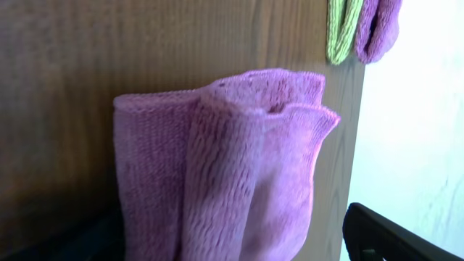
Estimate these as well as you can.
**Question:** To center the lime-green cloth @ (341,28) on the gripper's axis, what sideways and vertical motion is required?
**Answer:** It's 10.7 centimetres right and 6.1 centimetres up.

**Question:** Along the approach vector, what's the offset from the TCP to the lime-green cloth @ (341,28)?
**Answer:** About 18.3 centimetres along the axis.

